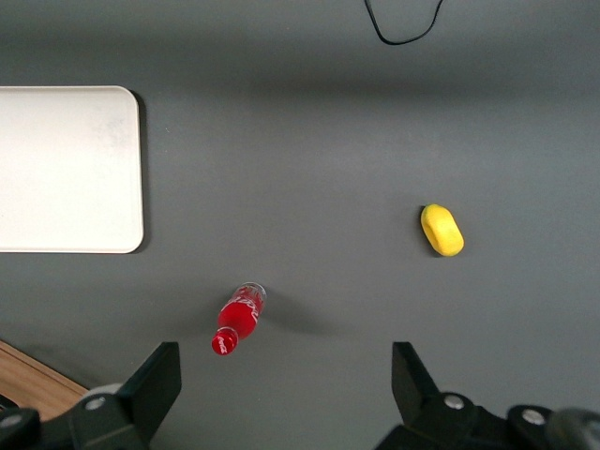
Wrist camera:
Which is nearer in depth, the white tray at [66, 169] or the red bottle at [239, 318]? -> the red bottle
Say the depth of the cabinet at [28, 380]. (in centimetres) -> 59.1 cm
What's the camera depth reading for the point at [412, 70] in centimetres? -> 56.7 cm
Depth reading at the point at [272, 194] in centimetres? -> 59.1 cm
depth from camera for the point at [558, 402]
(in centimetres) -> 61.8 cm
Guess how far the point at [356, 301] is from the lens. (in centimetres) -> 60.7 cm
